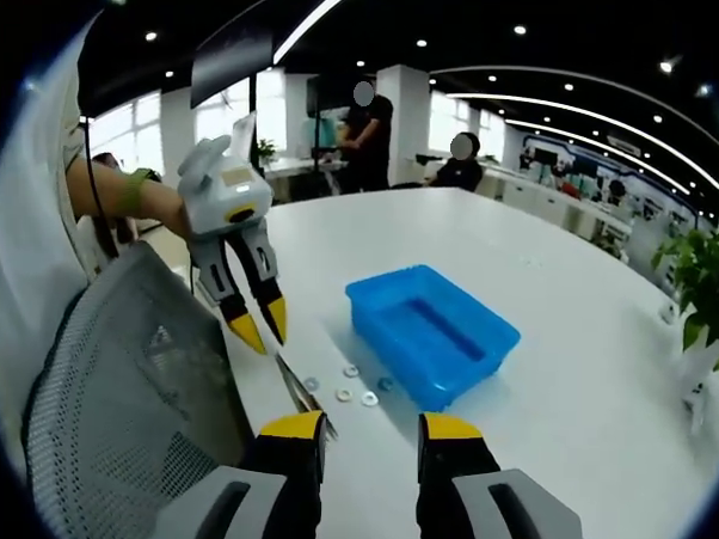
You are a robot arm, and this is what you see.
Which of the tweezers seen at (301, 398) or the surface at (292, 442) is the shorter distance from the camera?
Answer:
It looks like the surface at (292, 442) is nearer.
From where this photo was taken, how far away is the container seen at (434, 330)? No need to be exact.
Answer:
About 295mm from the camera.
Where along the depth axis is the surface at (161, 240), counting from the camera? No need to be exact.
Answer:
Roughly 2674mm from the viewpoint.
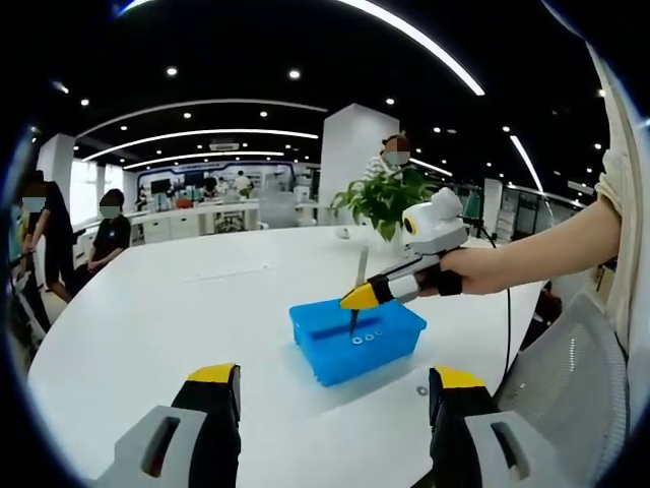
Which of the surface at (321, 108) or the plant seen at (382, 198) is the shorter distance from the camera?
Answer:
It looks like the plant seen at (382, 198) is nearer.
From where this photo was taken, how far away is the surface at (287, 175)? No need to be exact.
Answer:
About 4837mm from the camera.
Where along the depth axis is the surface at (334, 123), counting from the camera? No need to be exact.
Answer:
Roughly 3062mm from the viewpoint.
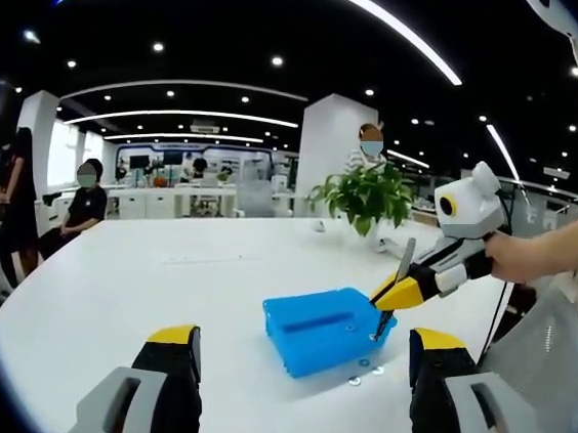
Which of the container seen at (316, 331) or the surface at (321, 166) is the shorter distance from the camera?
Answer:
It looks like the container seen at (316, 331) is nearer.
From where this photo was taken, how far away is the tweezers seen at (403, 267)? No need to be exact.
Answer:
About 203mm from the camera.
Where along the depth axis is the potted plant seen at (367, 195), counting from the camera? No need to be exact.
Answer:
Roughly 666mm from the viewpoint.
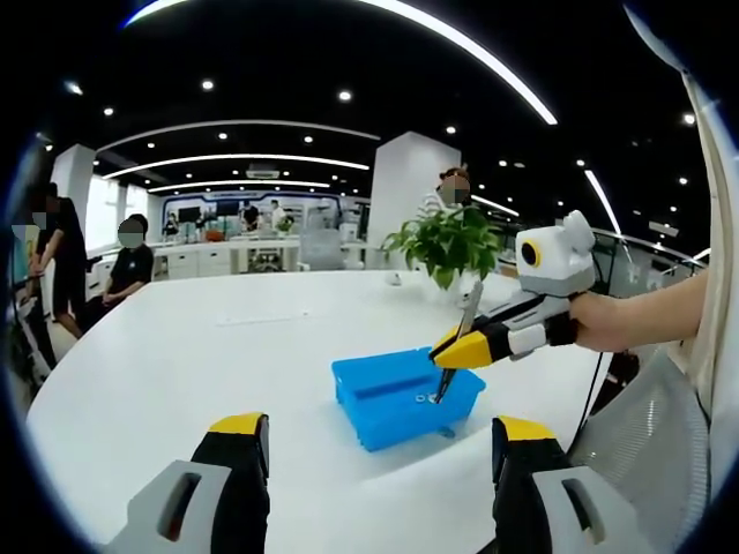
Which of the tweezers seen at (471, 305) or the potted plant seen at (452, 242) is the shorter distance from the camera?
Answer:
It looks like the tweezers is nearer.
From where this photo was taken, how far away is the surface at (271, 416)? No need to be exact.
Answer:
About 256mm from the camera.
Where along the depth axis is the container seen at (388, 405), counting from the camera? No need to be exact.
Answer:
Roughly 305mm from the viewpoint.
